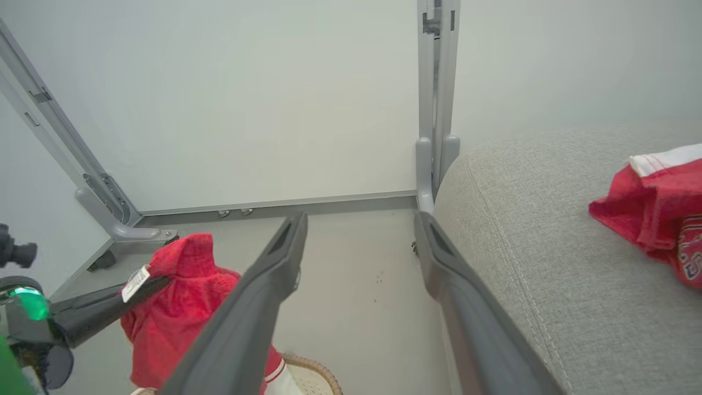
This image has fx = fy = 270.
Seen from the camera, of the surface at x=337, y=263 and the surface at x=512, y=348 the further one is the surface at x=337, y=263.
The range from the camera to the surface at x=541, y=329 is 7.5 inches.
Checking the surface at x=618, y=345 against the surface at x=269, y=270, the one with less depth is the surface at x=269, y=270.
